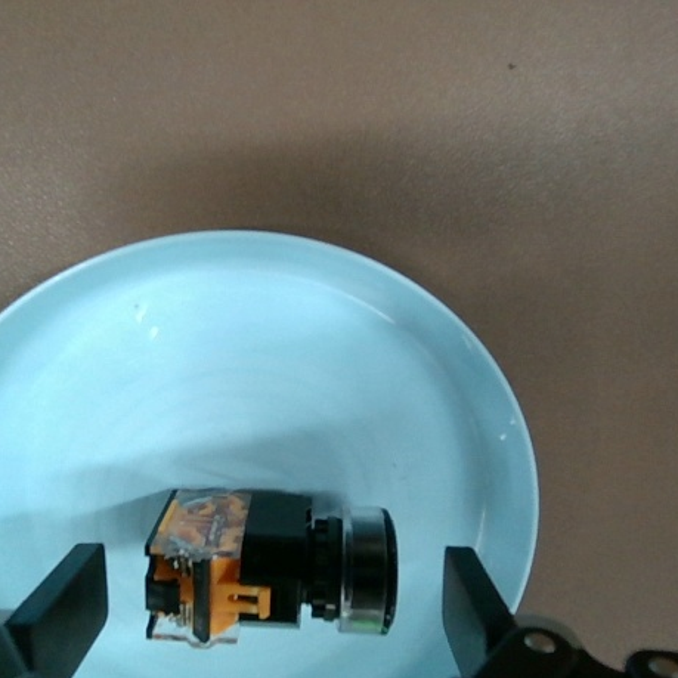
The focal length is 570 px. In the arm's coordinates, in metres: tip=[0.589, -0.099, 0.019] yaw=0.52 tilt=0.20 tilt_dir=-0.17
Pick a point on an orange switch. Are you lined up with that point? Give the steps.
Orange switch: at (271, 566)
Where the gripper would land: (274, 577)
Gap right in the image ≈ -0.001 m
Gap up in the image ≈ 0.012 m
Image right, in the arm's axes = (cos(yaw), sin(yaw)) = (cos(0.52), sin(0.52)) = (0.868, 0.497)
Image up, in the arm's axes = (-sin(yaw), cos(yaw)) = (-0.497, 0.868)
Move = gap right * image right + gap up * image up = -0.001 * (0.868, 0.497) + 0.012 * (-0.497, 0.868) = (-0.007, 0.010) m
Goal = tip + move = (0.589, -0.099) + (-0.007, 0.010) = (0.582, -0.089) m
Distance to move = sqrt((-0.007)^2 + 0.010^2) = 0.012 m
Lined up (within 0.02 m)? 0.012 < 0.02, so yes
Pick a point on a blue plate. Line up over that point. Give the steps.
Blue plate: at (27, 399)
Where the gripper would land: (274, 577)
Gap right in the image ≈ -0.067 m
Gap up in the image ≈ 0.052 m
Image right, in the arm's axes = (cos(yaw), sin(yaw)) = (cos(0.52), sin(0.52)) = (0.868, 0.497)
Image up, in the arm's axes = (-sin(yaw), cos(yaw)) = (-0.497, 0.868)
Move = gap right * image right + gap up * image up = -0.067 * (0.868, 0.497) + 0.052 * (-0.497, 0.868) = (-0.084, 0.012) m
Goal = tip + move = (0.589, -0.099) + (-0.084, 0.012) = (0.505, -0.087) m
Distance to move = sqrt((-0.084)^2 + 0.012^2) = 0.085 m
Lined up before the move (within 0.02 m)? 0.085 >= 0.02, so no
